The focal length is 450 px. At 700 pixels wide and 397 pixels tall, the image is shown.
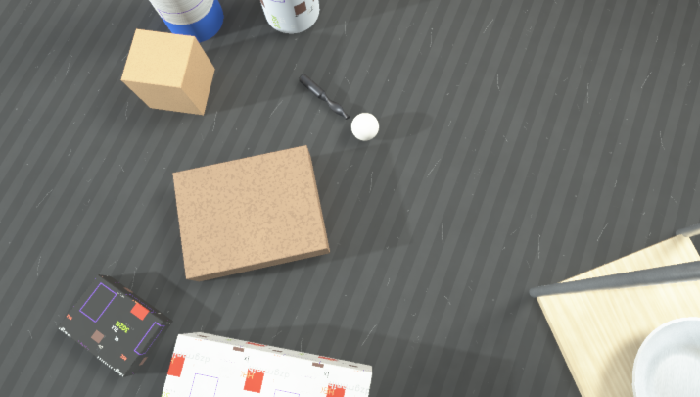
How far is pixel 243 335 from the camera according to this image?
1.721 ft

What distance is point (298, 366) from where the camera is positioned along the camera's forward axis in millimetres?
454

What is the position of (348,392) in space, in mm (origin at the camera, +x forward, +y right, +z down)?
(446, -2, 194)

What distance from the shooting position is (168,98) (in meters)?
0.561

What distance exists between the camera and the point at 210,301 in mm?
536

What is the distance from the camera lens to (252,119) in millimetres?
593

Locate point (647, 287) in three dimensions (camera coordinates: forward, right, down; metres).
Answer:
(0.509, 0.345, 0.104)

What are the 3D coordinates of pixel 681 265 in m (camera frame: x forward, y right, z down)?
(0.268, 0.203, 0.041)

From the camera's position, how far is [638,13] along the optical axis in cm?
61.0

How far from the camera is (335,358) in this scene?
514 millimetres

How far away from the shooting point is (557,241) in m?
0.537

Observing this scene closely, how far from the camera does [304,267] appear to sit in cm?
54.2

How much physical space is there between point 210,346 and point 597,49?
23.85 inches

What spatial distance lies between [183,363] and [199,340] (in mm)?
26

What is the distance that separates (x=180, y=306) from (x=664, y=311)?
0.561 metres

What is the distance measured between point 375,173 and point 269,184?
0.435 ft

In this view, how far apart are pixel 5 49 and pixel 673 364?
3.025ft

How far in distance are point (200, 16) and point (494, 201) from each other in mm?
437
